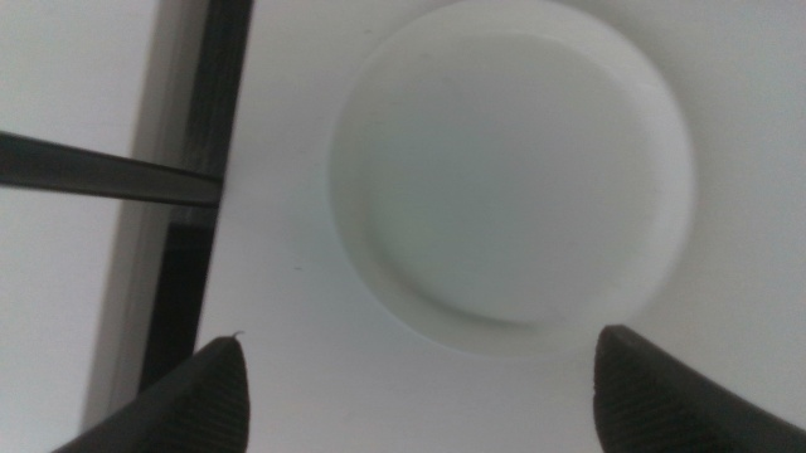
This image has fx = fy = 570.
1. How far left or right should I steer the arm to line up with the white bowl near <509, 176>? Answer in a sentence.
With respect to the gripper tips, the lateral displacement of the white bowl near <509, 176> is 52 millimeters to the right.
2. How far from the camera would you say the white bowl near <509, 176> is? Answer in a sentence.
The distance from the camera to the white bowl near <509, 176> is 302 millimeters.
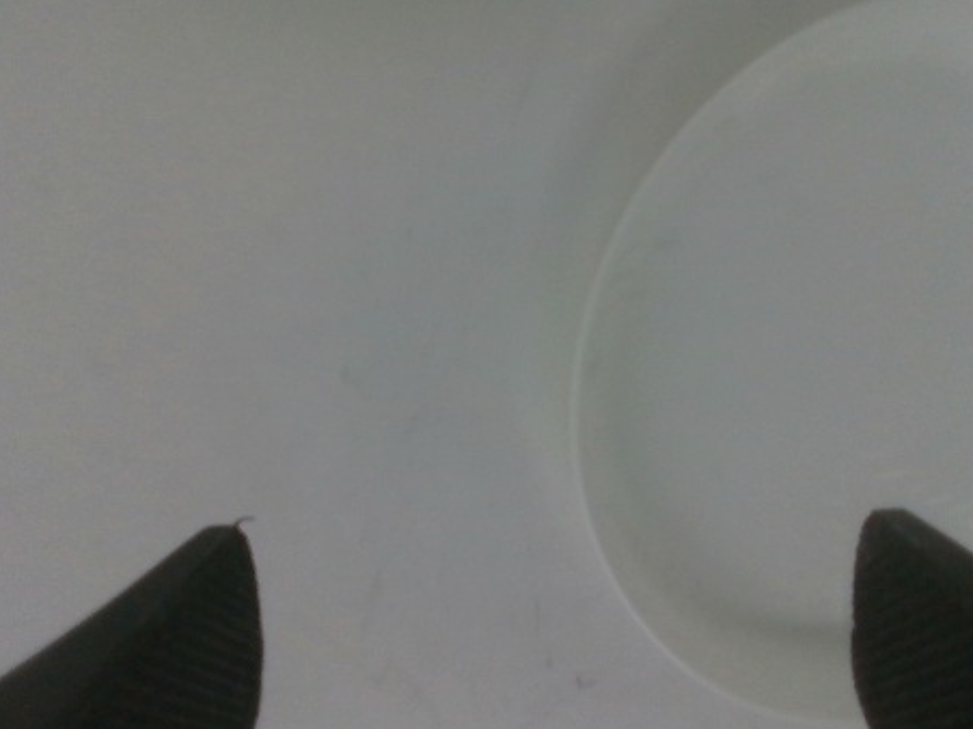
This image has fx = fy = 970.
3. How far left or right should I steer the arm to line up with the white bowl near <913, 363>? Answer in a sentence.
With respect to the gripper tips, the lateral displacement of the white bowl near <913, 363> is 98 millimeters to the right.
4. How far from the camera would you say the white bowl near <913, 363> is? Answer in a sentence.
The distance from the camera to the white bowl near <913, 363> is 259 millimeters.
